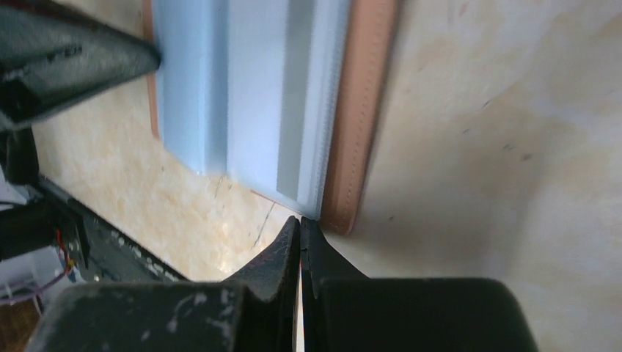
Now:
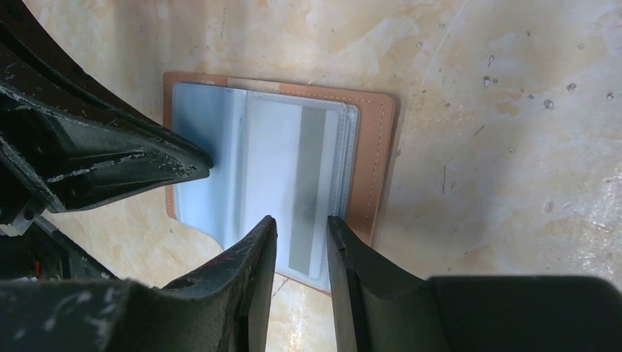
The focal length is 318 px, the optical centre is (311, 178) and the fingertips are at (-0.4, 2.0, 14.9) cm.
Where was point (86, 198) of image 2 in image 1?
[34, 112]
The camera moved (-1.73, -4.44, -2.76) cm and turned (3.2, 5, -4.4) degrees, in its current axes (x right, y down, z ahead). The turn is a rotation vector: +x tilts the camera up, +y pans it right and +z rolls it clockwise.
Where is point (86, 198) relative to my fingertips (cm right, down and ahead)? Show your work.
In image 1: (34, 112)
Lens distortion: small
With the camera's turn undone = (34, 112) rotated by (-3.2, -5, 4.4) degrees = (-9, 102)
Parallax in y = 102 - 198 = -96 px
Pixels from centre = 102 - 178 = -76 px
Depth = (focal length × move down - pixels from centre × move ahead) / parallax = (318 × (-4.44) - (-76) × (-2.76)) / (-96) = (-1411.92 - 209.76) / (-96) = -1621.68 / (-96) = 16.9 cm
Right of the camera = (x - centre x) × depth / focal length = (86 - 311) × 16.9 / 318 = -12.0 cm
Down from the camera = (y - centre y) × depth / focal length = (198 - 178) × 16.9 / 318 = 1.1 cm
Offset = (right, down, depth) - fingertips = (-12.0, 1.1, 16.9) - (-0.4, 2.0, 14.9) = (-11.6, -0.9, 2.0) cm
Between the fingers? no
